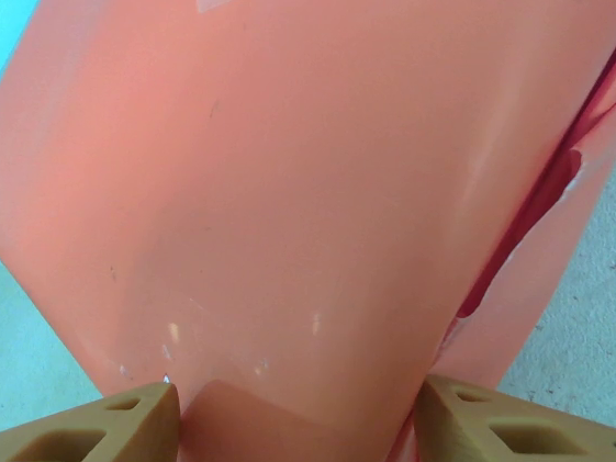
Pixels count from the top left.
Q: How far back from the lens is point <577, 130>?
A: 0.076 m.
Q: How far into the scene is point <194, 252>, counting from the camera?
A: Close to 0.097 m.
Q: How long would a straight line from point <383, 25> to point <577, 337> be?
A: Roughly 0.097 m in a straight line.
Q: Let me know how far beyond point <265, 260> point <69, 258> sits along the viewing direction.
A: Looks like 0.036 m.
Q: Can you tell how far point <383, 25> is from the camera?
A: 0.082 m or so.
